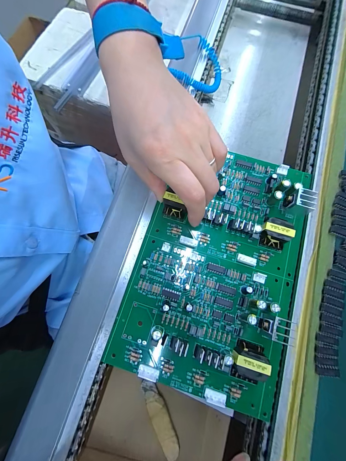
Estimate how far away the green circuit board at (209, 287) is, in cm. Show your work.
Opposite edges: (258, 159), (183, 392)
Physical span ≈ 25.1 cm
Span in pixels = √((258 − 183)² + (392 − 159)²) = 245 px
Focal length ≈ 220 px
Depth = focal length × physical span ÷ span in pixels = 220 × 25.1 ÷ 245 = 22.5 cm
